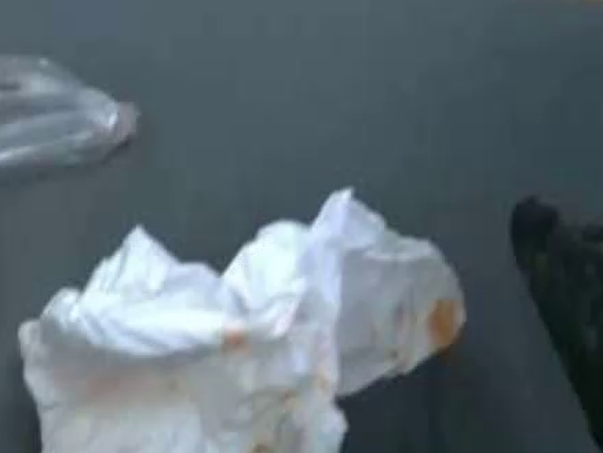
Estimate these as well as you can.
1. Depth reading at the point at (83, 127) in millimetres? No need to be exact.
Depth: 163 millimetres.
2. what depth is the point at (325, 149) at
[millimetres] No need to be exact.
I'd say 170 millimetres.
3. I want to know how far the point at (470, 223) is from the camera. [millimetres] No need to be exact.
I'd estimate 164 millimetres.
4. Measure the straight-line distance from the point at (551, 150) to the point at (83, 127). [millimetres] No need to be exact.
Estimated: 118 millimetres.
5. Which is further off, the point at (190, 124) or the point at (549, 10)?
Probably the point at (549, 10).
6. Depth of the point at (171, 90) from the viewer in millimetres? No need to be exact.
The depth is 174 millimetres.
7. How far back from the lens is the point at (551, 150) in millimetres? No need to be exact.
I'd say 180 millimetres.
